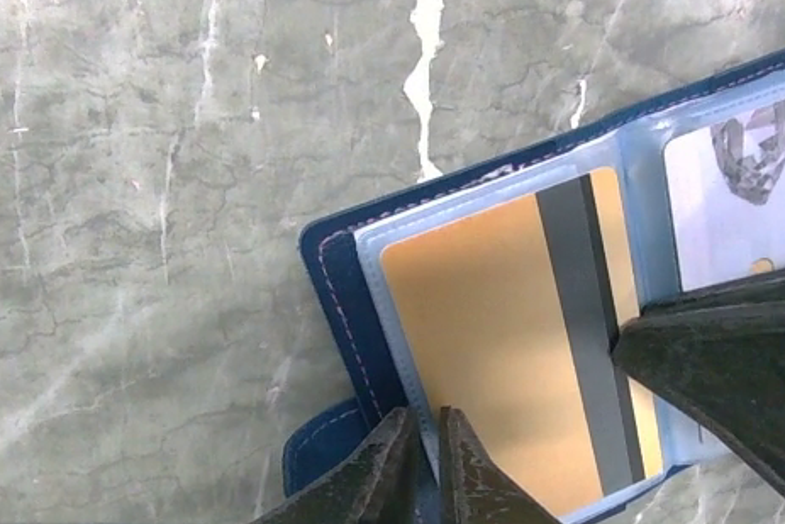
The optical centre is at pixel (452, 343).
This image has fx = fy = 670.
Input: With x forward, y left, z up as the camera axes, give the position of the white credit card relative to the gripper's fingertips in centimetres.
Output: (0.7, -7.5, 5.6)
